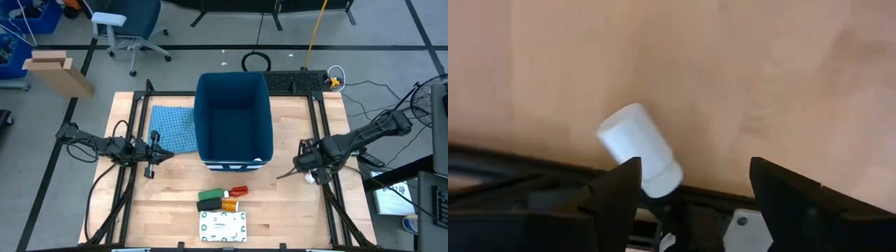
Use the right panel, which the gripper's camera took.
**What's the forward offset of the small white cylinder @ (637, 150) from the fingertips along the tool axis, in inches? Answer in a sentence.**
The remaining forward travel before the fingers are even with the small white cylinder @ (637, 150) is 2.4 inches.

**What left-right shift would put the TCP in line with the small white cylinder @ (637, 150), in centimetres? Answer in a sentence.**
Relative to the jaws, the side-to-side position of the small white cylinder @ (637, 150) is 3.8 centimetres to the left.

